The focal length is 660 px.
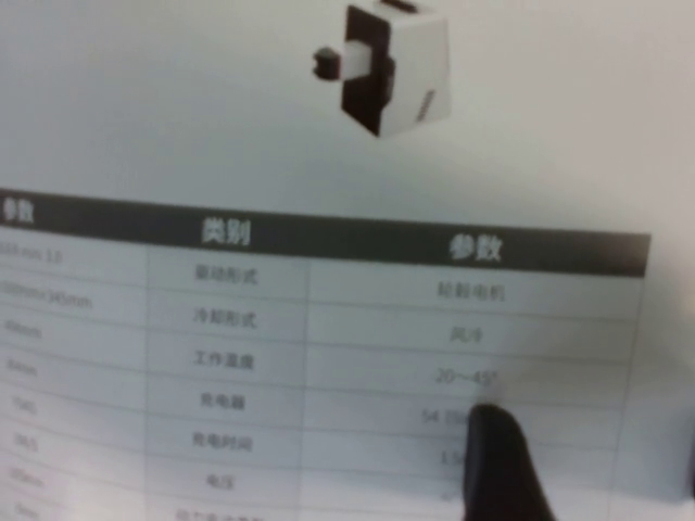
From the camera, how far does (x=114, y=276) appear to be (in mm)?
142

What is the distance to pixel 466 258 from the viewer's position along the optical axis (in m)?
0.126

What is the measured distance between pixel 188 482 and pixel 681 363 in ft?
0.336

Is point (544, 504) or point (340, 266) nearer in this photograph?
point (544, 504)

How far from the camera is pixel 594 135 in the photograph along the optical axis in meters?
0.119

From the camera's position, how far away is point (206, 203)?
136 mm

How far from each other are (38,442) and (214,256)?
6.2 cm

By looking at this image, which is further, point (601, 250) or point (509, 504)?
point (601, 250)

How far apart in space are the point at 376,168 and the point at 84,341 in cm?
7.4

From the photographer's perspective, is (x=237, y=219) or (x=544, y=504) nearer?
(x=544, y=504)

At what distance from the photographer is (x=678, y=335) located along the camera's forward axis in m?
0.119

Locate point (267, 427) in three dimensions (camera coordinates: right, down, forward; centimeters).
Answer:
(-1.6, 3.2, 14.0)

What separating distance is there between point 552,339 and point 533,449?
0.021m

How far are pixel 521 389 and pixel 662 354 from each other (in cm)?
2.6

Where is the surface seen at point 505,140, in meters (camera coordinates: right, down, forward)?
(0.030, -0.025, 0.123)

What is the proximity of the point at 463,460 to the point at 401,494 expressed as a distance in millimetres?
15

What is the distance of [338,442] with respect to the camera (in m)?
0.137

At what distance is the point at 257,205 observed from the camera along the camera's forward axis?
133 mm

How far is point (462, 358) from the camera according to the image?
0.422 ft

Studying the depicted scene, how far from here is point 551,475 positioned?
125 millimetres

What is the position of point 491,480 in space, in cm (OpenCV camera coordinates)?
(2.0, 2.8, 9.0)
